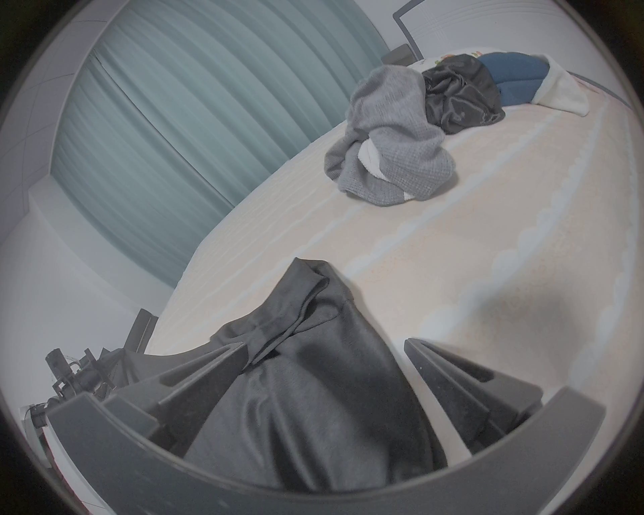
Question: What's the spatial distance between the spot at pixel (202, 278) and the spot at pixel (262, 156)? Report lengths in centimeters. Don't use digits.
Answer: One hundred eleven centimetres

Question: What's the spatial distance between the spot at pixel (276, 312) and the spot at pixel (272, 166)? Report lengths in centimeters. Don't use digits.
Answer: One hundred thirty-eight centimetres

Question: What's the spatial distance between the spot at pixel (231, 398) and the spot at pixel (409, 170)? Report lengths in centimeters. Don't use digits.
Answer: Twenty-seven centimetres

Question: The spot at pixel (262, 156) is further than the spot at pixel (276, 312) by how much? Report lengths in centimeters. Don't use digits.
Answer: One hundred three centimetres

